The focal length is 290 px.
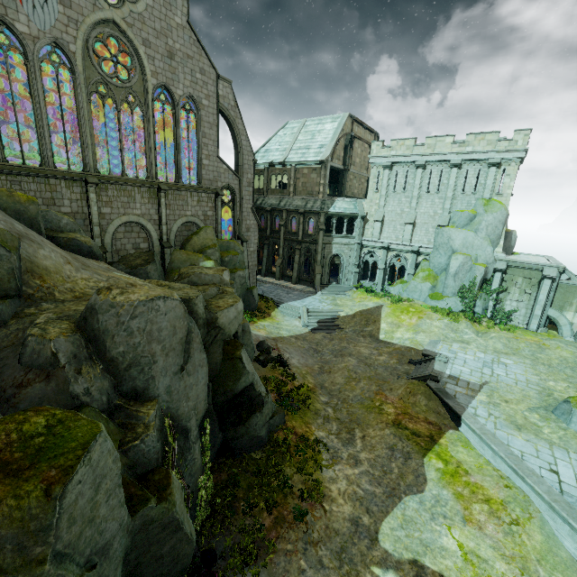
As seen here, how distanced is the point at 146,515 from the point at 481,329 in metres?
28.7

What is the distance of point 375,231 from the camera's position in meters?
33.0

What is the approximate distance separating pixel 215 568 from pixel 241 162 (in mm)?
29060

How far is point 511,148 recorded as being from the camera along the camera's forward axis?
25062 millimetres

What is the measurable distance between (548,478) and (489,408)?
161 inches

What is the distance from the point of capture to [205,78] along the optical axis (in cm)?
2394

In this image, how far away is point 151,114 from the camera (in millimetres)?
21031

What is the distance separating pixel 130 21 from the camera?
18891 mm

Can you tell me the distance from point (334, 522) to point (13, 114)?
60172 millimetres

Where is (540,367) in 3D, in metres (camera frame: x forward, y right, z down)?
(19.98, 17.46, 5.46)

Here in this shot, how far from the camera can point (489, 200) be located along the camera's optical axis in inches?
1047

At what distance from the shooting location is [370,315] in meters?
27.2

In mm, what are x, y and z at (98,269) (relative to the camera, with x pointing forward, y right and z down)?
(14070, -9256, -945)

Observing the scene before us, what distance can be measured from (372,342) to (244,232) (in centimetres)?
1727

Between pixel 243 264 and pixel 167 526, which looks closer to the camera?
pixel 167 526

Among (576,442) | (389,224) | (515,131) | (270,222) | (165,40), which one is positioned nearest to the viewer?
(576,442)

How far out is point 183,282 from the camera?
1384 centimetres

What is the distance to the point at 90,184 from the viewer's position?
60.1ft

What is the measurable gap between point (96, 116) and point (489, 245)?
4407 centimetres

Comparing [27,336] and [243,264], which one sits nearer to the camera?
[27,336]

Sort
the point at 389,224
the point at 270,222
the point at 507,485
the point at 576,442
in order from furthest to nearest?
the point at 270,222
the point at 389,224
the point at 576,442
the point at 507,485

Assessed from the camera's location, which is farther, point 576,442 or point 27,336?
point 576,442

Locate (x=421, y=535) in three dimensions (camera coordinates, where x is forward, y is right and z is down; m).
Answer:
(10.13, 4.67, 8.69)
